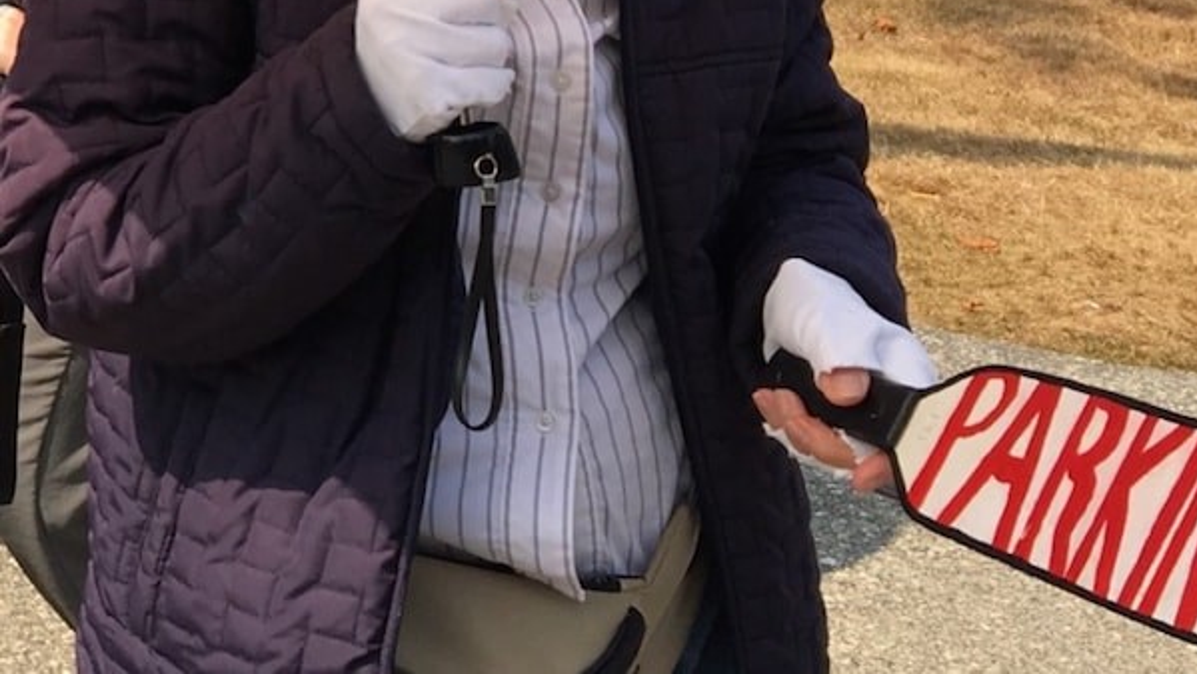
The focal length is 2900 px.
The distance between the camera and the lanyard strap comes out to 1.7 metres.
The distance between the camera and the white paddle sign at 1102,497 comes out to 1.6 metres.
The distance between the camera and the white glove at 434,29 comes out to 1.5 metres.
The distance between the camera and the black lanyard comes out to 1.6 metres.
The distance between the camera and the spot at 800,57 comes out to 1.9 metres.
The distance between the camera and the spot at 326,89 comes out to 1.5 metres.
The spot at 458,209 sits 1.7 metres from the camera.
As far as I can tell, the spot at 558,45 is 1.7 metres from the camera.
